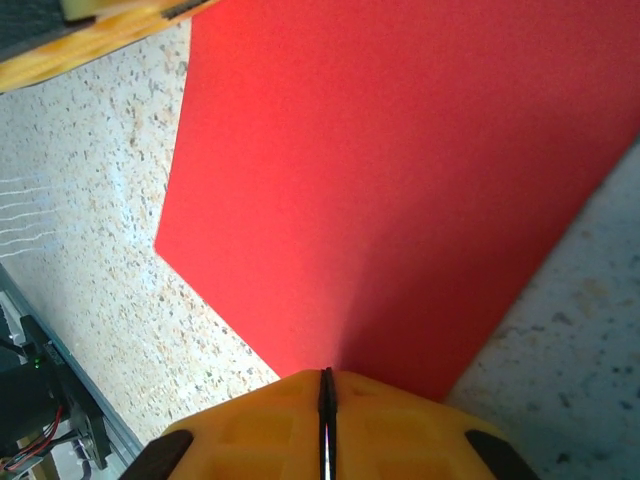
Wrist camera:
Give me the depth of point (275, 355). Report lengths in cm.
~11.5 cm.
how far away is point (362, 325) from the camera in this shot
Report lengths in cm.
~8.7 cm.
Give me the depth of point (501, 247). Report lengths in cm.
~6.2 cm.
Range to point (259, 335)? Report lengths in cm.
~11.8 cm.
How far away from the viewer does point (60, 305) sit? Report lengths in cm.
~31.0 cm.
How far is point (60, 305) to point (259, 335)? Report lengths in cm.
~27.1 cm.
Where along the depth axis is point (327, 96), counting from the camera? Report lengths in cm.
~7.6 cm.
